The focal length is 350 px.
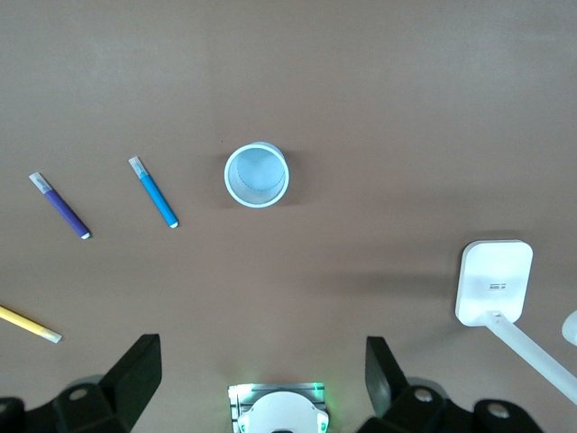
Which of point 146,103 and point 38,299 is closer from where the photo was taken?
point 146,103

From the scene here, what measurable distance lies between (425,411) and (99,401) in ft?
0.315

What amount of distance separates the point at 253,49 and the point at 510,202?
50.1 centimetres

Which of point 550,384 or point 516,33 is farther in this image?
point 550,384

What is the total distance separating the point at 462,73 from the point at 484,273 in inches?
13.53

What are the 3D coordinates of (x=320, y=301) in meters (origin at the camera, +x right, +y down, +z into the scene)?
(0.056, 0.157, 0.655)

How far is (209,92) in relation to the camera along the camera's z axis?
546 millimetres

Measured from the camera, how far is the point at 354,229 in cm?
61.4

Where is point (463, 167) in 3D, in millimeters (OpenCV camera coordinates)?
(291, -85, 583)

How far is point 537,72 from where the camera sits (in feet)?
1.773

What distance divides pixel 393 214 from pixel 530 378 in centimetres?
47.3

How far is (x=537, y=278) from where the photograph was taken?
2.115ft

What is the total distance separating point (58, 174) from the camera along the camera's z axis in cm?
58.3

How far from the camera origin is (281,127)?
1.845 feet

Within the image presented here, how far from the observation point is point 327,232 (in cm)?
61.5

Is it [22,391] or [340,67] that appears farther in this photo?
[22,391]

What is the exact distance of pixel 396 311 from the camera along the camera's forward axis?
663 millimetres

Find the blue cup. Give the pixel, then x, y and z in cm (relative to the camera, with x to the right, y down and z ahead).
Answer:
(258, 174), at (-5.3, -7.1, 57.6)
